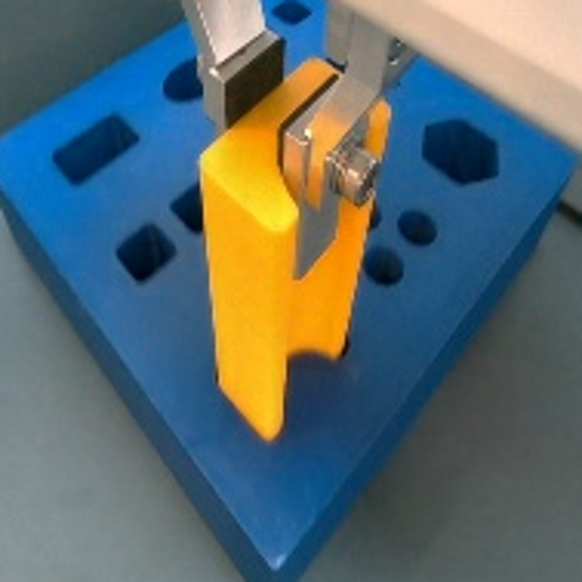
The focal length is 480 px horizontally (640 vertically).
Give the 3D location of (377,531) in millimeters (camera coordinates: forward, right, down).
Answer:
(213, 38, 80)

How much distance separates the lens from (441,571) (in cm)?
20.6

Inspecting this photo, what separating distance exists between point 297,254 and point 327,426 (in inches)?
2.73

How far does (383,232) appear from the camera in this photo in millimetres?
233

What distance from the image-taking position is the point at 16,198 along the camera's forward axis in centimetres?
23.0

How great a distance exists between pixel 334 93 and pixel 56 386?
0.642 feet

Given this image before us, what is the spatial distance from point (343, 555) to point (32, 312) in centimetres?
19.2

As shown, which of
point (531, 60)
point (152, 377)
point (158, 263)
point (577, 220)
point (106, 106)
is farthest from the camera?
point (577, 220)

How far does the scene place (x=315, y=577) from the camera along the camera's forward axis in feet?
0.66

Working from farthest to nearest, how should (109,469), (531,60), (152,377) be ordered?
(109,469) → (152,377) → (531,60)

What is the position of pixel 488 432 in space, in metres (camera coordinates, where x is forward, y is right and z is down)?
(0.241, 0.096, 0.052)

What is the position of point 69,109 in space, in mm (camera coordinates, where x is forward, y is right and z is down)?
(267, -126, -78)

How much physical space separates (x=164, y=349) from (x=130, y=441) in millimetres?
55

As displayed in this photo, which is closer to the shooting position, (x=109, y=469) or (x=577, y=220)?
(x=109, y=469)

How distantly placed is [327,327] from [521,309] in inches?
5.80

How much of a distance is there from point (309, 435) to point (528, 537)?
0.368 ft

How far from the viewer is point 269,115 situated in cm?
13.2

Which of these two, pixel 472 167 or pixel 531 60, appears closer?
pixel 531 60

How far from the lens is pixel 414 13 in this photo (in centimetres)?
7.4

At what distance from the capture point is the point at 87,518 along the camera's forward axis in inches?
8.09

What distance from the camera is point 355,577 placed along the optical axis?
202mm

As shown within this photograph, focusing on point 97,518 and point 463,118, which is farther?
point 463,118

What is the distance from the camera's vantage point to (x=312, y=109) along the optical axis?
117 millimetres
